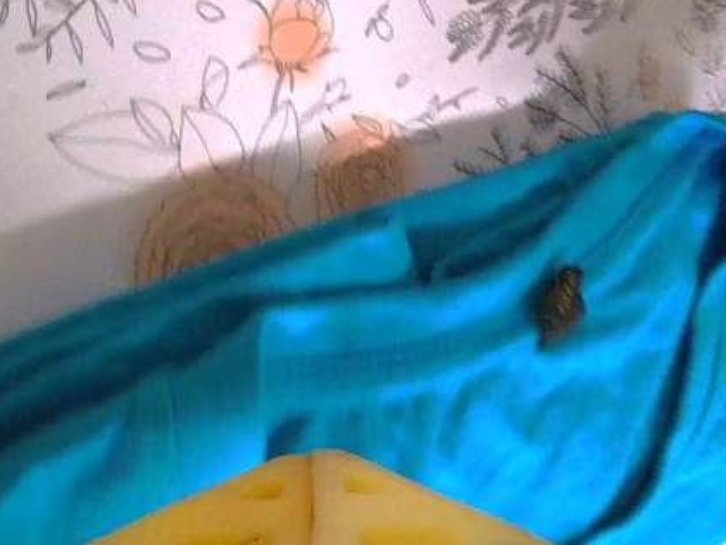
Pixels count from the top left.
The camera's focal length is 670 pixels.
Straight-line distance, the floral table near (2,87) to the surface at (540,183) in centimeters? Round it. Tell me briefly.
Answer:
13 cm or so.
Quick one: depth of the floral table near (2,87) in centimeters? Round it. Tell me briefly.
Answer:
12 cm or so.
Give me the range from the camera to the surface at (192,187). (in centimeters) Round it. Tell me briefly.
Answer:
It's 14 cm away.
